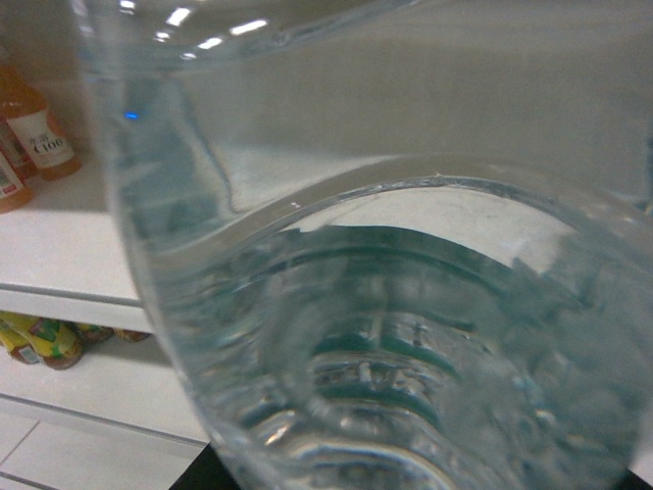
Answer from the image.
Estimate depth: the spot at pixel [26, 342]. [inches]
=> 27.7 inches.
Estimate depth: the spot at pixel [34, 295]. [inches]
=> 16.9 inches.
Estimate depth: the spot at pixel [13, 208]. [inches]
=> 23.3 inches.
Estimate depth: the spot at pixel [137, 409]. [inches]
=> 24.8 inches.
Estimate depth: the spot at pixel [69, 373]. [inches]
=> 27.7 inches.
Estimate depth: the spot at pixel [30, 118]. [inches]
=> 23.7 inches.
